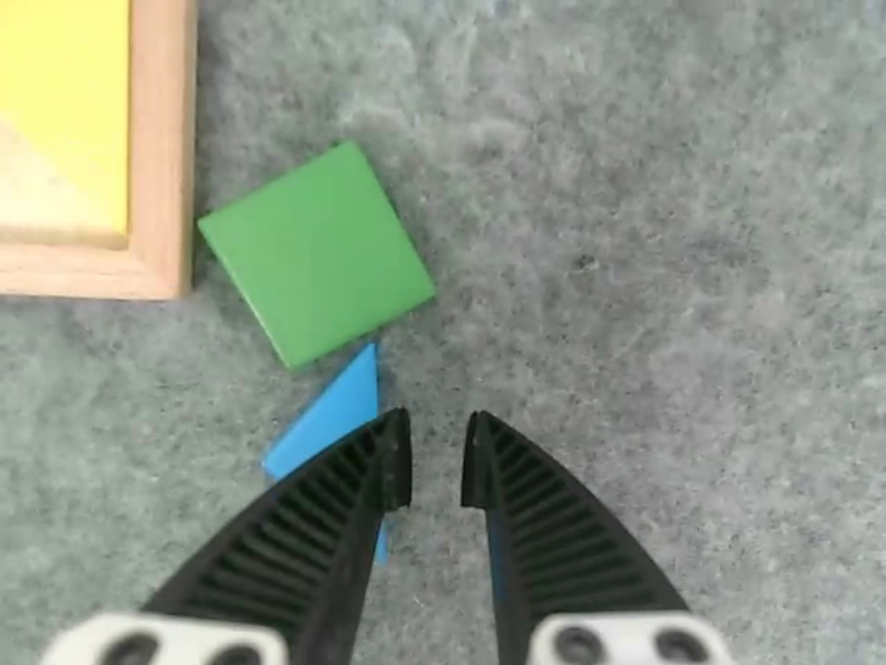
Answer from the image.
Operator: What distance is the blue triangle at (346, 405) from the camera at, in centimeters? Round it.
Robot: 13 cm
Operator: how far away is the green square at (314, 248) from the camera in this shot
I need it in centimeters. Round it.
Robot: 13 cm
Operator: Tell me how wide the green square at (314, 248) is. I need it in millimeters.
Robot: 35 mm
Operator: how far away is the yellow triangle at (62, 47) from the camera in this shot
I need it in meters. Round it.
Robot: 0.12 m
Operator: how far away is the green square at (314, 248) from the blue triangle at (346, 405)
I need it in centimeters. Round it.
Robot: 3 cm
